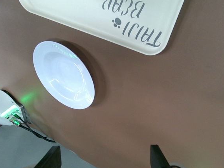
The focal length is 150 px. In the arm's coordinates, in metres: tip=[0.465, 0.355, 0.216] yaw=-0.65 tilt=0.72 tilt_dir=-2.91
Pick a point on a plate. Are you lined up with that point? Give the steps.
Plate: at (64, 75)
Going straight down, the gripper lands at: (159, 64)
Error right in the picture: about -0.275 m
Error up in the picture: about -0.095 m
Picture right, in the arm's axes = (cos(yaw), sin(yaw)) = (cos(-0.65), sin(-0.65)) = (0.796, -0.605)
Picture up, in the arm's axes = (-sin(yaw), cos(yaw)) = (0.605, 0.796)
Move = error right * picture right + error up * picture up = -0.275 * (0.796, -0.605) + (-0.095) * (0.605, 0.796) = (-0.276, 0.091) m
New position = tip + move = (0.465, 0.355) + (-0.276, 0.091) = (0.189, 0.446) m
Length of the move = sqrt((-0.276)^2 + 0.091^2) = 0.291 m
Lined up (within 0.02 m)? 0.291 >= 0.02, so no
